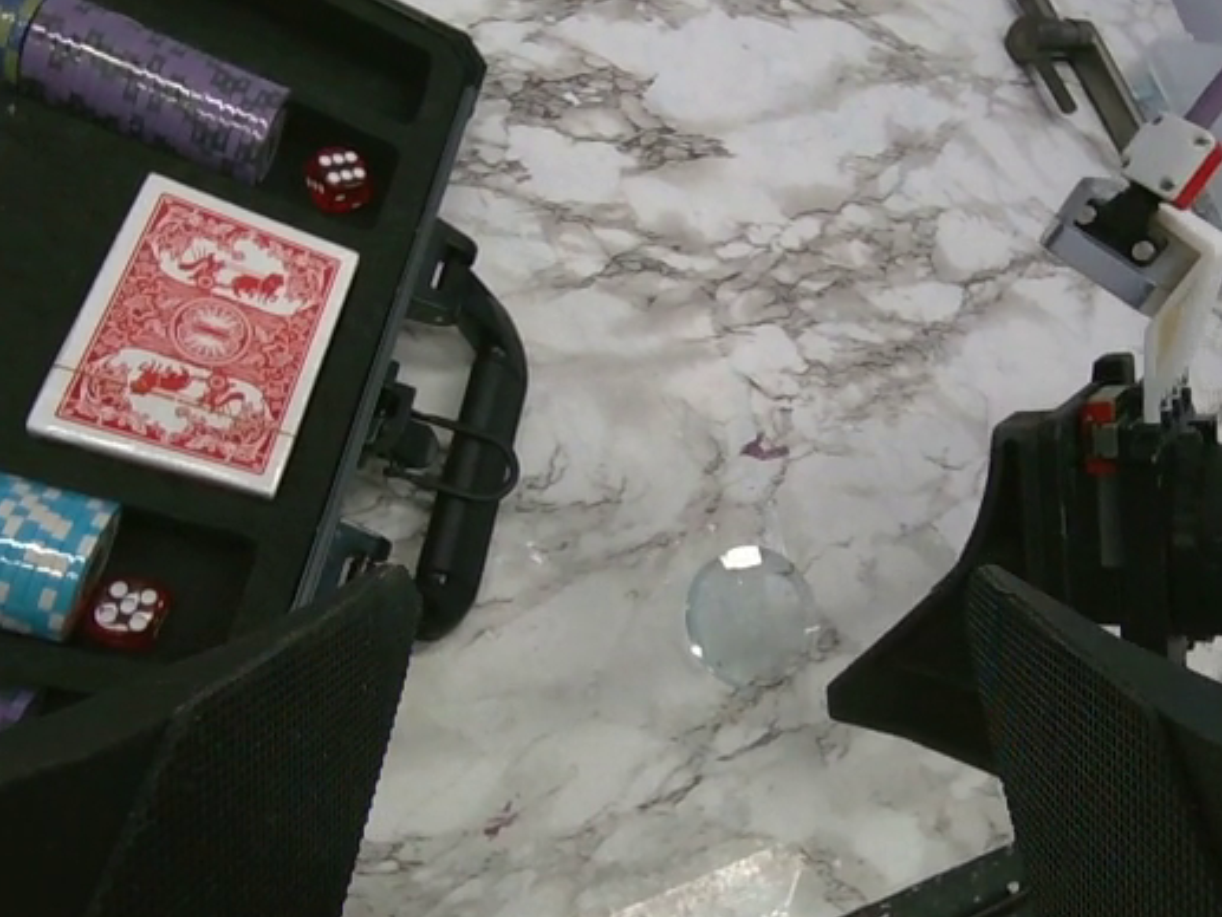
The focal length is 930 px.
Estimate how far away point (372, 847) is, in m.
0.31
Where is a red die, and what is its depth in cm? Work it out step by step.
Pixel: (336, 176)
Endpoints: (306, 179), (369, 179)
Apparent span = 369 − 306 = 63 px
Actual span ≈ 2.3 cm
Distance = focal length × actual span / apparent span = 930 × 2.3 / 63 = 34.0 cm
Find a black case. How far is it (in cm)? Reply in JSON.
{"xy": [384, 81], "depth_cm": 37.4}
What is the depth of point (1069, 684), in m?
0.11
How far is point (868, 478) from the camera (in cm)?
47.5
